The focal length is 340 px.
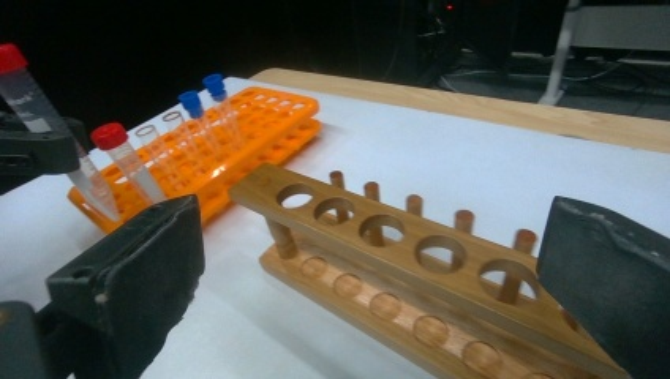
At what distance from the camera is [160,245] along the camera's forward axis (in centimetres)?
6.9

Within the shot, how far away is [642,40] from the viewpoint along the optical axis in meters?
1.25

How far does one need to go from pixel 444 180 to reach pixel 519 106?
0.20 metres

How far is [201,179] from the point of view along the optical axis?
0.992 ft

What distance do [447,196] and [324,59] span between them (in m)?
1.51

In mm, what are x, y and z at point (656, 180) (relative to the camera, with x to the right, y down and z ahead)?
(262, -8, 277)

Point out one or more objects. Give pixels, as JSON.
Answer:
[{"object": "empty wooden rack", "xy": [380, 237]}]

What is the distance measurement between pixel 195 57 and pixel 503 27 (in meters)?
1.29

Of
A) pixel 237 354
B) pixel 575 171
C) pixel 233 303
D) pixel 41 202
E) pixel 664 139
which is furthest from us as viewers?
pixel 41 202

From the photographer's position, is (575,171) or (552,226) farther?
(575,171)

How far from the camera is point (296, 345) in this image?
223mm

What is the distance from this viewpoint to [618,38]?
128.4 centimetres

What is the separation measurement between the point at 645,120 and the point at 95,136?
1.709 feet

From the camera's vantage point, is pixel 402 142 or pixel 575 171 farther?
pixel 402 142

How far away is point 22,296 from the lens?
0.29 meters

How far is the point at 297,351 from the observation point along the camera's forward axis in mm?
219

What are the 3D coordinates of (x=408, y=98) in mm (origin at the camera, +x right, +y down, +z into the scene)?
(109, -134, 500)

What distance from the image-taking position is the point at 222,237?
311mm
